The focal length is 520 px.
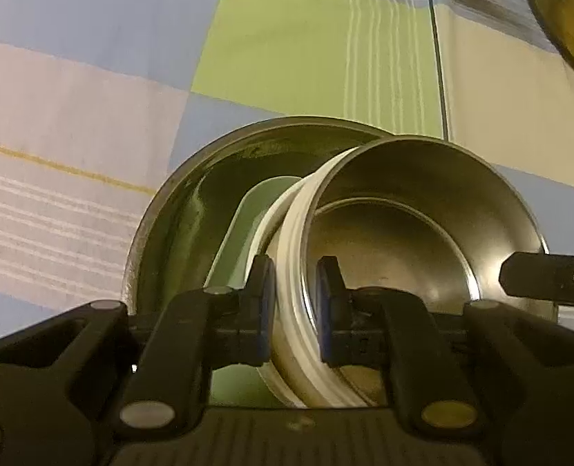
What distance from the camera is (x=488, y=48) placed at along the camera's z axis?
0.40 meters

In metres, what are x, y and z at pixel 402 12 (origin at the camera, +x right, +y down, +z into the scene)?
(0.094, -0.176, 0.384)

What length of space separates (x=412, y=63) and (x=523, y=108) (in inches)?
4.01

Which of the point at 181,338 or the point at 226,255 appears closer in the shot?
the point at 181,338

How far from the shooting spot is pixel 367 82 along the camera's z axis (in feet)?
1.14

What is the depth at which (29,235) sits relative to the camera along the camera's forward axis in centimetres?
24.6

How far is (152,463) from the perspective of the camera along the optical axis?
57 mm

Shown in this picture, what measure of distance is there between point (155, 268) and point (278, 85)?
15.5 cm

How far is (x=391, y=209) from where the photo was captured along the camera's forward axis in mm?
201

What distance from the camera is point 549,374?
0.225ft

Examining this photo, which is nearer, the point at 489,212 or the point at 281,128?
the point at 489,212

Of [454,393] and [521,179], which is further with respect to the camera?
[521,179]

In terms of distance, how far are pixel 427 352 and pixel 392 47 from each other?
1.080ft

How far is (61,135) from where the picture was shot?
0.27 meters

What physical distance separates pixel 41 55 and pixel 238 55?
12.9 centimetres

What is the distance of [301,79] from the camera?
13.08 inches

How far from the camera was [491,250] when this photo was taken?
0.647 ft

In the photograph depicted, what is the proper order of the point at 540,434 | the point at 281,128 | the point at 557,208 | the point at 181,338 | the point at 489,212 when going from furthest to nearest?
the point at 557,208 → the point at 281,128 → the point at 489,212 → the point at 181,338 → the point at 540,434

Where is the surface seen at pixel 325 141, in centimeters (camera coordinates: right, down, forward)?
(2.1, -5.1, 28.3)

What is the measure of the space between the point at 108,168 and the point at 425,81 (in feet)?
0.76

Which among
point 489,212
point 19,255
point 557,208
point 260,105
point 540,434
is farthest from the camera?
point 557,208

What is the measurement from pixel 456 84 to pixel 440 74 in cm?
1.5

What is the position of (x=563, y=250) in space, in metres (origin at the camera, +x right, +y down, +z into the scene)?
(0.197, 0.019, 0.335)
